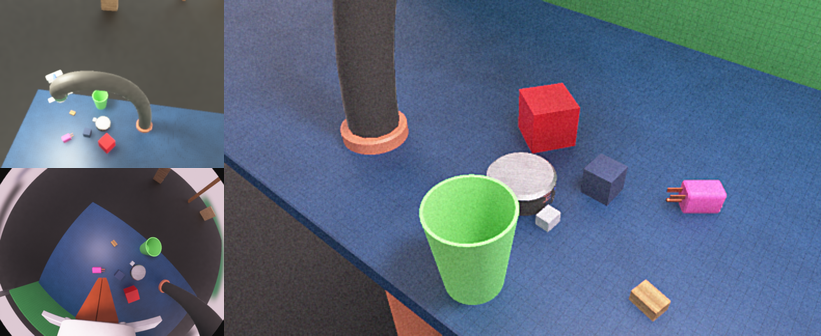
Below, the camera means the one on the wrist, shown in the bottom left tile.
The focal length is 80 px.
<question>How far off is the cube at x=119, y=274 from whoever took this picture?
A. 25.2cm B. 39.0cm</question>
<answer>B</answer>
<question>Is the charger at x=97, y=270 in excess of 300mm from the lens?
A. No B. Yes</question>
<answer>B</answer>
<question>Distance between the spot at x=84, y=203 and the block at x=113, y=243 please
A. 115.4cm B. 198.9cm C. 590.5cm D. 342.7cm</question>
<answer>A</answer>
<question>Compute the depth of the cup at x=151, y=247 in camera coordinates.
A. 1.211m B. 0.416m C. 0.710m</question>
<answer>B</answer>
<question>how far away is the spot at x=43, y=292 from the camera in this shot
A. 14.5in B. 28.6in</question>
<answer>A</answer>
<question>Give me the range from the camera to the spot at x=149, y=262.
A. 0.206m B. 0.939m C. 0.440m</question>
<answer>C</answer>
